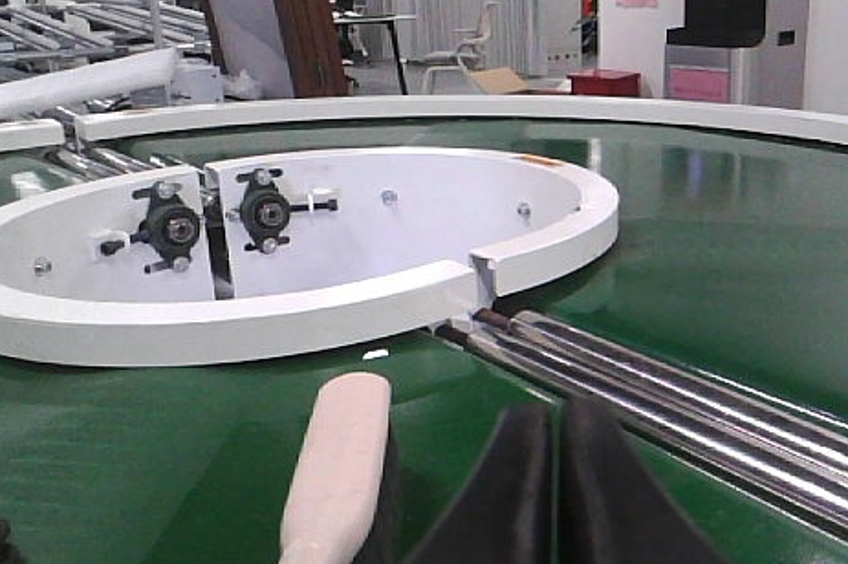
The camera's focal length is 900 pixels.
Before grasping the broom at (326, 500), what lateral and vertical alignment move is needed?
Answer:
87 mm to the left, then 159 mm down
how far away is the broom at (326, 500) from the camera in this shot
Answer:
364 mm
